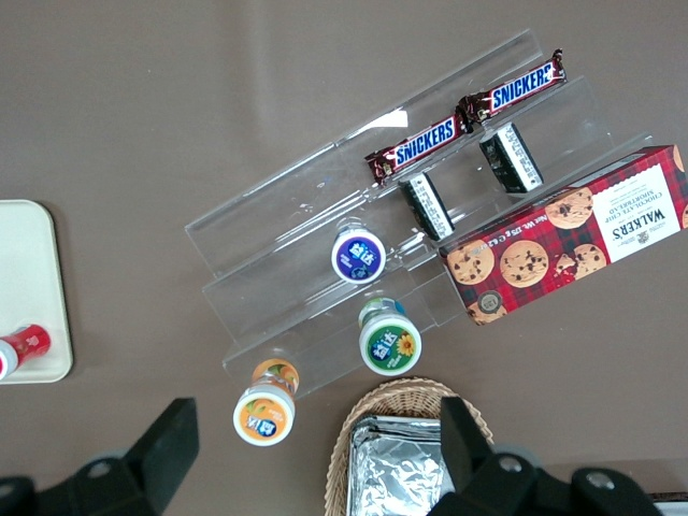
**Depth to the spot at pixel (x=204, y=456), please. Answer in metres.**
0.632 m.

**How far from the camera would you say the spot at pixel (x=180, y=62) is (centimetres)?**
54.1 cm.

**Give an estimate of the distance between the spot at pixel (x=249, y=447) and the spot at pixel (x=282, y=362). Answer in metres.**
0.240 m.

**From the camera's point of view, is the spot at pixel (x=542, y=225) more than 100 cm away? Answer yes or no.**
No.

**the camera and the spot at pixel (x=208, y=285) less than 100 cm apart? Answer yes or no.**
Yes.

